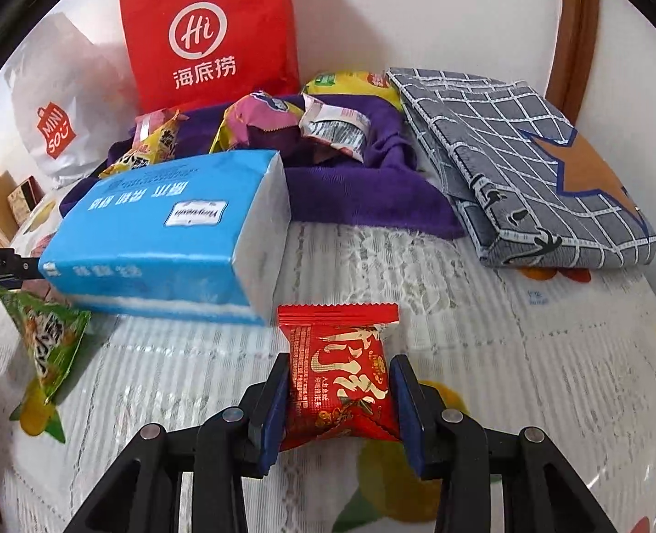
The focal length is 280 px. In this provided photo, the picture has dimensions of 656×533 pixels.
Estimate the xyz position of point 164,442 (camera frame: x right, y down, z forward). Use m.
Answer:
(-0.047, 0.048, 0.059)

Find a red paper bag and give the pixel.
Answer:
[208,47]

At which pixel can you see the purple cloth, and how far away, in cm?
(350, 193), 17.2 cm

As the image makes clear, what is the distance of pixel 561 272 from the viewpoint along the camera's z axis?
15.4 cm

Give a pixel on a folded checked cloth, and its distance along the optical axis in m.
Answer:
[520, 161], 0.213 m

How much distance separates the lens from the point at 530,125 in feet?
0.862

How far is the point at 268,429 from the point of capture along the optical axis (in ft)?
0.225

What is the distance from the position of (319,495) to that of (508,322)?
13.0cm

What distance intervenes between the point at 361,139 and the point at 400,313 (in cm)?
15.1

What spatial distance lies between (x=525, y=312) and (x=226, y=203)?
6.64 inches

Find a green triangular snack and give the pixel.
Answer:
(47, 340)

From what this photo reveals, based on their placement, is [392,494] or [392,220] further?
[392,220]

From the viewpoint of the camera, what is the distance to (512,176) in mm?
176

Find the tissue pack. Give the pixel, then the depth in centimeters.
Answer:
[167,235], 10.4 centimeters

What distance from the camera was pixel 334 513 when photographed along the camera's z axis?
0.078 m

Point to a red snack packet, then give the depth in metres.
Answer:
(339, 377), 0.096 metres

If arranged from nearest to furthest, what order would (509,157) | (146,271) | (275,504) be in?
(275,504), (146,271), (509,157)

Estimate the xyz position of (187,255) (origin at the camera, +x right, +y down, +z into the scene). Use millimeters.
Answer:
(-53, -5, 99)

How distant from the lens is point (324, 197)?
17.6 cm

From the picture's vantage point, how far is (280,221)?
0.523 ft

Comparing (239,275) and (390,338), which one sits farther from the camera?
(390,338)

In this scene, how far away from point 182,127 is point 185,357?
0.335 metres

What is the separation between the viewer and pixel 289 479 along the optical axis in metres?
0.089
